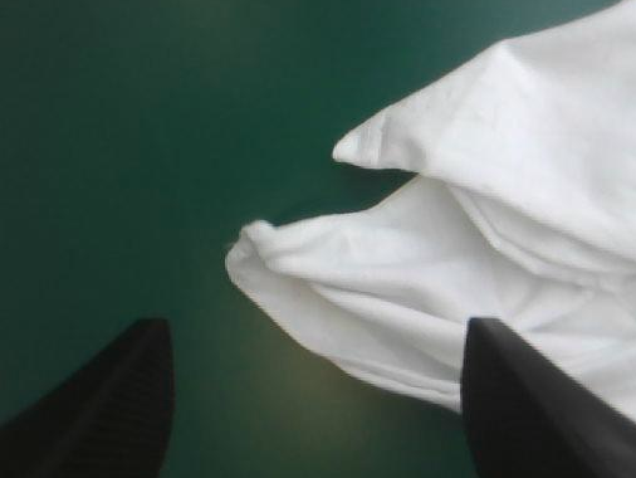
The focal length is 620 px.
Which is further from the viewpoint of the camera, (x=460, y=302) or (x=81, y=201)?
(x=81, y=201)

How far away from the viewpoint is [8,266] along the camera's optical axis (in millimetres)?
317

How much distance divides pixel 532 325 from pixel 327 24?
0.141m

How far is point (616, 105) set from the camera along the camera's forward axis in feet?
0.647

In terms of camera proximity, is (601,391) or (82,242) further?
(82,242)

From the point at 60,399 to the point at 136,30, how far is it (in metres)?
0.228

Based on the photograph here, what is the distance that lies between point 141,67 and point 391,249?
142mm

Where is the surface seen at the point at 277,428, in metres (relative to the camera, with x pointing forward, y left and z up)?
(0.277, 0.018, -0.082)

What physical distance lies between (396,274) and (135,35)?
0.161 meters

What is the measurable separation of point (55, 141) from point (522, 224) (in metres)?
0.219

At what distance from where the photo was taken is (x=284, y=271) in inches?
9.46

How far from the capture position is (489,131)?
208mm

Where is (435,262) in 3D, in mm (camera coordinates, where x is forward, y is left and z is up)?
(239, -45, -9)

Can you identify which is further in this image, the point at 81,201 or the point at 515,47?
the point at 81,201

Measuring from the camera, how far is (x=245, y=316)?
27.7 centimetres

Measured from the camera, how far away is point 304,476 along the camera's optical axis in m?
0.275

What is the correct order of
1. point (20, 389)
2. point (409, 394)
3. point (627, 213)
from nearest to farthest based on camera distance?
point (627, 213), point (409, 394), point (20, 389)

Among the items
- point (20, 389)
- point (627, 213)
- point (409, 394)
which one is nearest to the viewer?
point (627, 213)

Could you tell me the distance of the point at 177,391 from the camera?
29.2 centimetres

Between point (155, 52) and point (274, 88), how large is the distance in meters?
0.061

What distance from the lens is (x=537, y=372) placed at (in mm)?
95

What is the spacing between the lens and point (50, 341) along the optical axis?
31.4cm

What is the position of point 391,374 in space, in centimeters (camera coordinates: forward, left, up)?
(25.0, -2.9, -5.3)
